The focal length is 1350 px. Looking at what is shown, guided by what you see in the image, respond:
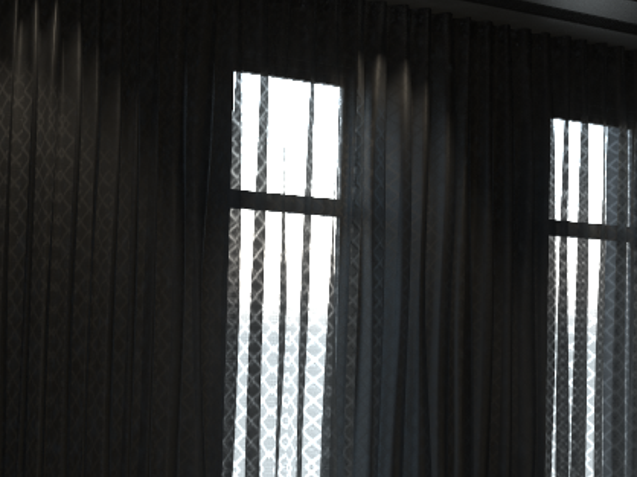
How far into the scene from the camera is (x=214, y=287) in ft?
22.9

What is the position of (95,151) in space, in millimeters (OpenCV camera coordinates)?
(-1080, -419, 6558)

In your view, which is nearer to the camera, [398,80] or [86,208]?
[86,208]

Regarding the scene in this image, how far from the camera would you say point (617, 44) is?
8612 millimetres

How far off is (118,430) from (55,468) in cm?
37

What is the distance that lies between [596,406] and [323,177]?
233cm

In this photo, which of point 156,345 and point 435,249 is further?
point 435,249

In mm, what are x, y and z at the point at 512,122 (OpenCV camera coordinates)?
(1143, -680, 7952)

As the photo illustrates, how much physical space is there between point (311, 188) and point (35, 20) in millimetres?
1687

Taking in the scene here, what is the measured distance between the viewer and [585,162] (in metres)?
8.24

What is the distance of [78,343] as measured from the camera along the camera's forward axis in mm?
6516

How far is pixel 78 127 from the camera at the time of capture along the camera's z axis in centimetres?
651

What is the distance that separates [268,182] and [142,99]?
0.82m

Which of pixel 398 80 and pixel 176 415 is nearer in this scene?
pixel 176 415

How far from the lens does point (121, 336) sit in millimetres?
6632

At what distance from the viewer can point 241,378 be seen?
6.95 meters

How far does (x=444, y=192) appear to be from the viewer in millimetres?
7651

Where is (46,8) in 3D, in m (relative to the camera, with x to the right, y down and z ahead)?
(-1.31, -1.11, 6.55)

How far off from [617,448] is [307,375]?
2.21 metres

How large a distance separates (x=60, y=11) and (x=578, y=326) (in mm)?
3651

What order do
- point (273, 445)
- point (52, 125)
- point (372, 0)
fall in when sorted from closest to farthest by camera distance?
1. point (52, 125)
2. point (273, 445)
3. point (372, 0)

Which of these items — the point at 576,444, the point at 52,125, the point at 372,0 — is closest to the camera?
the point at 52,125

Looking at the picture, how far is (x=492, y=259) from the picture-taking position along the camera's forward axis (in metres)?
7.79
